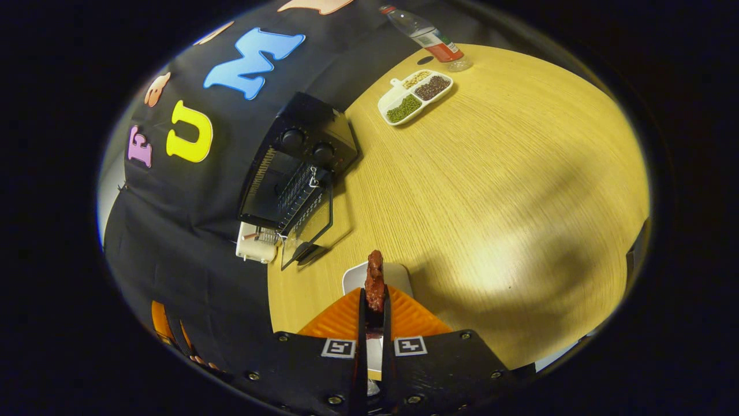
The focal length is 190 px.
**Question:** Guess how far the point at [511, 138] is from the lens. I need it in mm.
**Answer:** 139 millimetres

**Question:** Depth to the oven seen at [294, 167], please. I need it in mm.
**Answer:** 520 millimetres

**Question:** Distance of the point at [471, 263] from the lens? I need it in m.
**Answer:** 0.144 metres

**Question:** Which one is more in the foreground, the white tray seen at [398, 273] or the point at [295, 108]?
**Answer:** the white tray seen at [398, 273]

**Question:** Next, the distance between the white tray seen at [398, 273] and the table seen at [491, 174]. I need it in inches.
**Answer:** 5.9 inches

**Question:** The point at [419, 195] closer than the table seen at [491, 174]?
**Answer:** no

